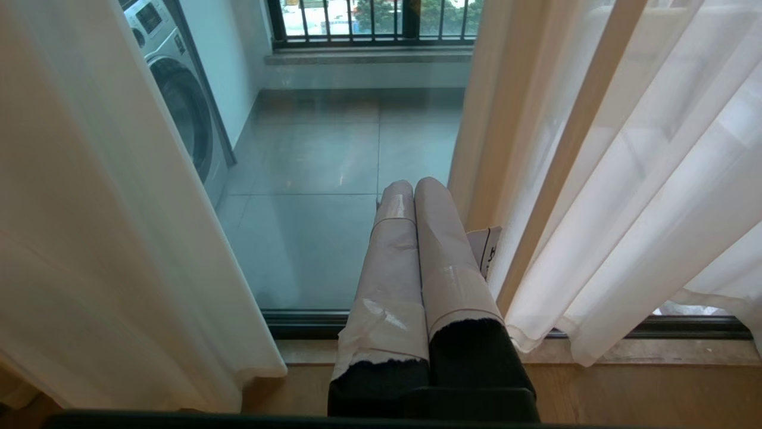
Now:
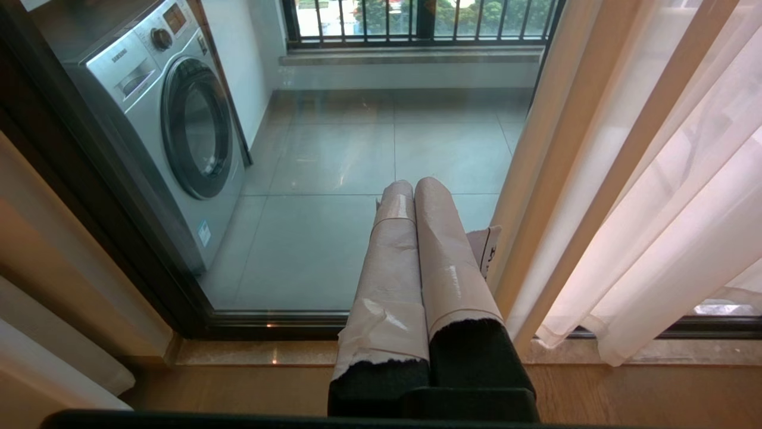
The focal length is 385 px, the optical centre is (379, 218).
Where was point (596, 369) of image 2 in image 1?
[568, 369]
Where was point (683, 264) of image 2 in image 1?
[653, 266]
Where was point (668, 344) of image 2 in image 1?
[641, 343]
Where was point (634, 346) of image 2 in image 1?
[604, 346]
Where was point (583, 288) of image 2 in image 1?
[558, 288]
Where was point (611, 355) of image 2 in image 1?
[583, 355]
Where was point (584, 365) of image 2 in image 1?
[559, 364]
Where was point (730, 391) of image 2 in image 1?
[695, 390]
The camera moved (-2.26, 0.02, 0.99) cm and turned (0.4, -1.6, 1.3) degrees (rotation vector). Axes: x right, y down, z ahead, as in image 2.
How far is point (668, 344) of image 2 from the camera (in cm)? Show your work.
Same point in image 1: (641, 343)
Lens distortion: small
Without the rotation = (641, 343) rotated by (-0.4, 1.6, -1.3) degrees = (661, 342)
Shift in x = 661 - 668 = -7 px, too small to triangulate
Depth by eye ≈ 125.7 cm
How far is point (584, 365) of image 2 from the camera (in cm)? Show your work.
Same point in image 1: (559, 364)
Lens distortion: small
Without the rotation = (559, 364) rotated by (-0.4, 1.6, -1.3) degrees = (576, 365)
Shift in x = 576 - 584 = -8 px, too small to triangulate
Depth by eye ≈ 120.4 cm
